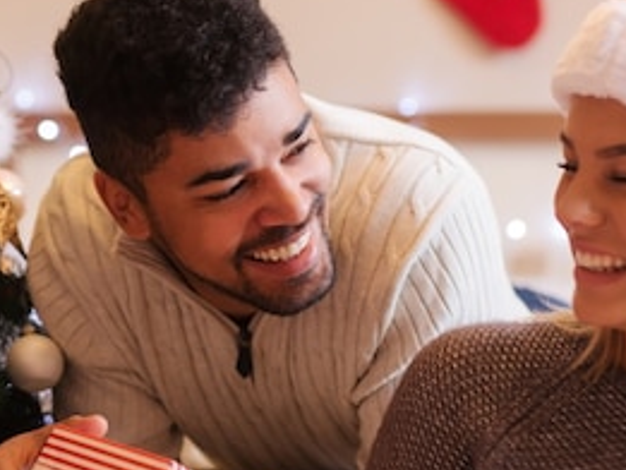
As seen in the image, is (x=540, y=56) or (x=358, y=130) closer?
(x=358, y=130)

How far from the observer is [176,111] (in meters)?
1.37

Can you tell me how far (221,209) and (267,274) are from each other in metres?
0.09

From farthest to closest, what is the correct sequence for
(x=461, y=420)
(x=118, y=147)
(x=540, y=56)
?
(x=540, y=56) > (x=118, y=147) > (x=461, y=420)

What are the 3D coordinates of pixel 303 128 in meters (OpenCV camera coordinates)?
(-0.01, -0.11, 1.45)

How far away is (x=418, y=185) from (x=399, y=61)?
4.02 feet

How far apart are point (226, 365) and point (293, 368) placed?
89 millimetres

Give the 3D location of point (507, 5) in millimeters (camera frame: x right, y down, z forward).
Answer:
(375, -444, 2678)

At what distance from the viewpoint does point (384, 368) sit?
1.54m

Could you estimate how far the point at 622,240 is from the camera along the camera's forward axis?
1082mm

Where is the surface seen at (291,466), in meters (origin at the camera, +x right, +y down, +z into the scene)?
(-0.03, 0.30, 1.74)

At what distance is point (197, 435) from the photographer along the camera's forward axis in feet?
5.68

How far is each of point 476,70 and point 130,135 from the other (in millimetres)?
1423

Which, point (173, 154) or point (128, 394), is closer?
point (173, 154)

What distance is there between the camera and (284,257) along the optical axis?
1.46m

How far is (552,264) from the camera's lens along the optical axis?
9.25ft

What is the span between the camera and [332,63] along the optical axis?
9.01 ft

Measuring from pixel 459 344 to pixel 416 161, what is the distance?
39 centimetres

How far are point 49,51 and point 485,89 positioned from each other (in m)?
0.89

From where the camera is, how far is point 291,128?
142 centimetres

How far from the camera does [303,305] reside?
1503mm

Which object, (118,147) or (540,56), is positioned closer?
(118,147)

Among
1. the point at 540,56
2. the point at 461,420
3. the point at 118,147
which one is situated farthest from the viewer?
the point at 540,56
